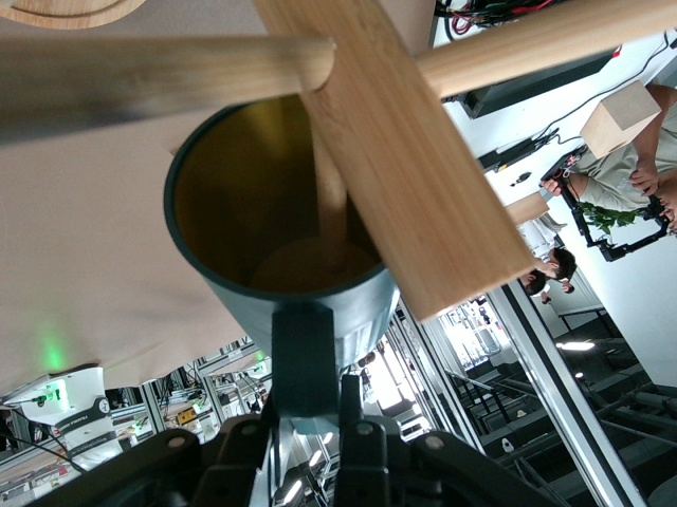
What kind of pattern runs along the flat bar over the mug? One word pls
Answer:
Grain
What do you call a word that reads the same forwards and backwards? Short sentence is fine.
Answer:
It's called a palindrome.
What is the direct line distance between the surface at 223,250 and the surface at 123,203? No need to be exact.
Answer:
42 centimetres
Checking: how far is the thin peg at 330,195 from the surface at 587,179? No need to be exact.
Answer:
203 centimetres
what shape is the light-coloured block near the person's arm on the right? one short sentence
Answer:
It's roughly a cube.
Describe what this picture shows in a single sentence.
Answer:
A wrist or gripper camera view of a dark mug held by its handle at a wooden rack with pegs, with a person, a white robot arm and metal framing in the background.
